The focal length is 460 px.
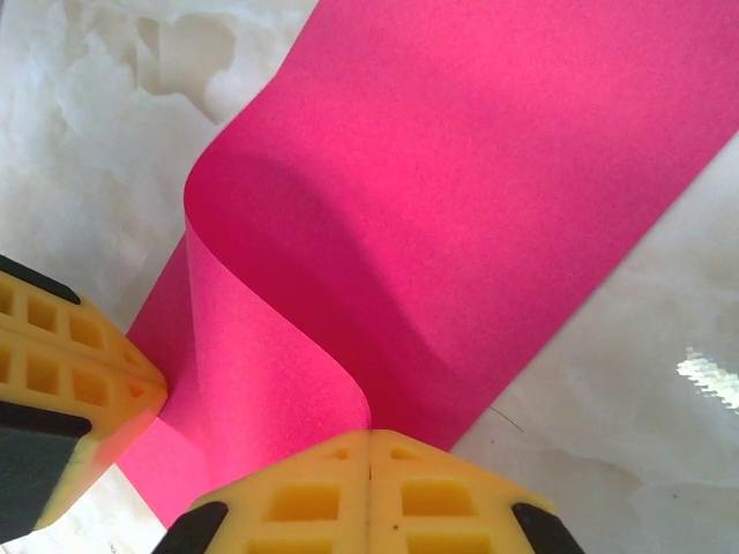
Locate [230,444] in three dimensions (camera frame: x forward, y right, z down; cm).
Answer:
(11.7, -3.6, 4.2)

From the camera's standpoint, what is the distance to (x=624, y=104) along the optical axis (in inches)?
3.46

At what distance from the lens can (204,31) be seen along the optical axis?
0.416 feet

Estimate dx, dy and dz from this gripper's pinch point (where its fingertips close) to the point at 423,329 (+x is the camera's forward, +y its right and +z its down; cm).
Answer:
(1.1, 1.2, -2.4)

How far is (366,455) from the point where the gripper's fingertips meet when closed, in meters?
0.02

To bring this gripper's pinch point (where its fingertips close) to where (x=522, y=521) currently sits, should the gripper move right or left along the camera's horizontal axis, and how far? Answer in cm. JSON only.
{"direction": "right", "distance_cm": 1.9}

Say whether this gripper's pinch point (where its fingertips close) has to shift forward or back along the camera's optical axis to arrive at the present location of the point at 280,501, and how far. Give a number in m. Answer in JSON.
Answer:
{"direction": "back", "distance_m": 0.024}

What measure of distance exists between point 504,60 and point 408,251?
0.04m

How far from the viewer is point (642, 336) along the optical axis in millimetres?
89

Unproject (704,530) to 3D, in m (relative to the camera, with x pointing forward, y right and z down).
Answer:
(0.086, 0.064, 0.047)

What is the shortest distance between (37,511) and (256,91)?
11.3 centimetres

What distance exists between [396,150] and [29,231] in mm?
138

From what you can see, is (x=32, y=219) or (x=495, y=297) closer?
(x=495, y=297)

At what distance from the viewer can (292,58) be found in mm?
116

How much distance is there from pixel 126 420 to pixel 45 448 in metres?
0.02

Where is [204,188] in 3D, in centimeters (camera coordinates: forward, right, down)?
(12.6, -4.6, -2.6)

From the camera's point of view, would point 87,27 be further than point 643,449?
Yes

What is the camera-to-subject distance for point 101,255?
0.14 metres

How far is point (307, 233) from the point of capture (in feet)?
0.38

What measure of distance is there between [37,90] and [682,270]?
0.20 metres

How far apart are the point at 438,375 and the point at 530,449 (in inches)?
0.98

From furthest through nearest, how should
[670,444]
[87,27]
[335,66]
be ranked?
[87,27] → [335,66] → [670,444]

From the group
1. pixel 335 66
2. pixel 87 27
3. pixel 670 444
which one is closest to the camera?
pixel 670 444

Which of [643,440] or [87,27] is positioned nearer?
[643,440]

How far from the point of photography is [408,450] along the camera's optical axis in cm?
8.0

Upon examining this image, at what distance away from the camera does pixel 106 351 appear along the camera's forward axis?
120 mm

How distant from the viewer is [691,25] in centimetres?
8.3
